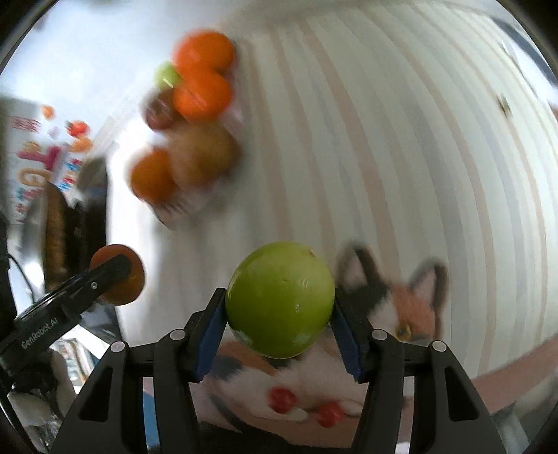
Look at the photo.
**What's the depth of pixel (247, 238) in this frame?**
20.4 centimeters

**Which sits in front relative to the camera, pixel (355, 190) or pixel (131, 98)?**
pixel (355, 190)

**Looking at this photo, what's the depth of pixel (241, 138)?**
21.1 centimeters

